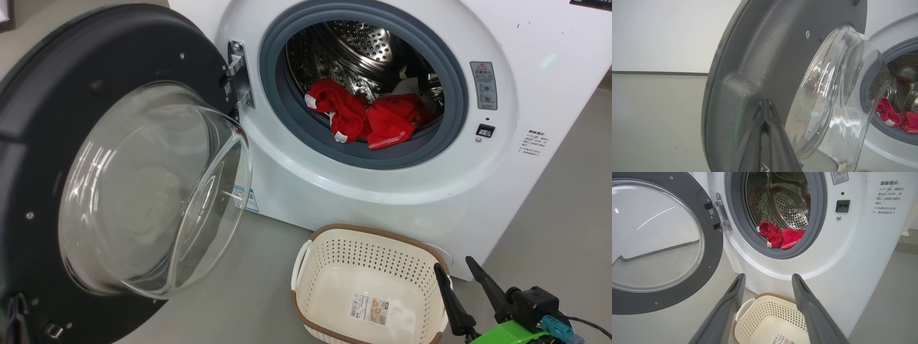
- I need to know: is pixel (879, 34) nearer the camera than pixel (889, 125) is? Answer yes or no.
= Yes.
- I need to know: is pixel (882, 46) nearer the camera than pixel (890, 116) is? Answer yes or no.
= Yes.
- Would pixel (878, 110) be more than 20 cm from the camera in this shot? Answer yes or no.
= Yes.
